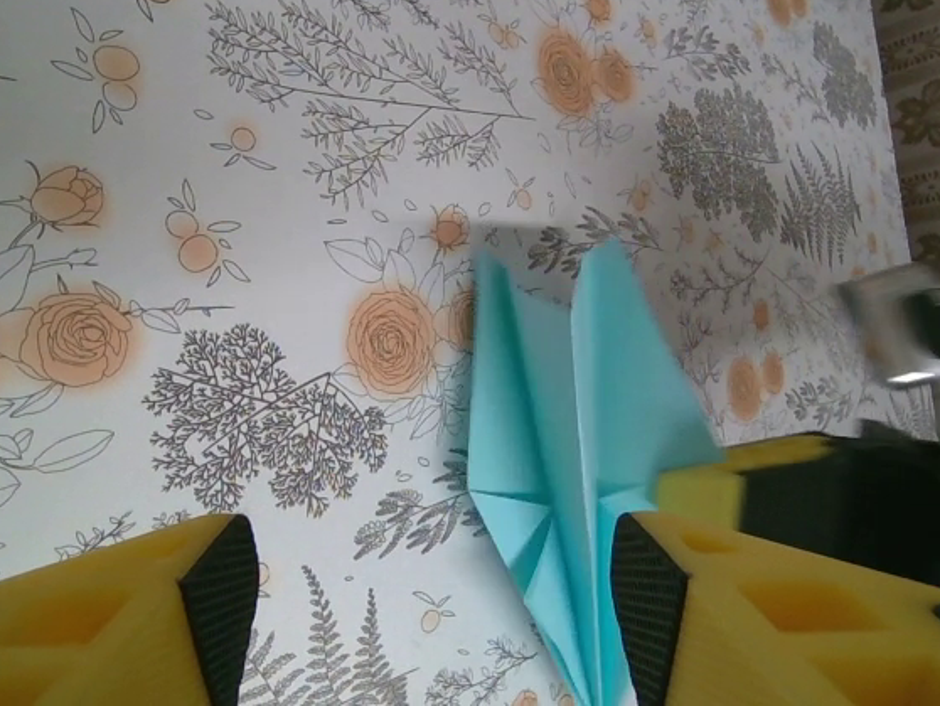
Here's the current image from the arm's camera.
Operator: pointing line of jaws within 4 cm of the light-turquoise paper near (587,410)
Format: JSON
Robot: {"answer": false}
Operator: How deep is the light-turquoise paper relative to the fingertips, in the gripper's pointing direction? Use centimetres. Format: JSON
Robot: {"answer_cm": 13}
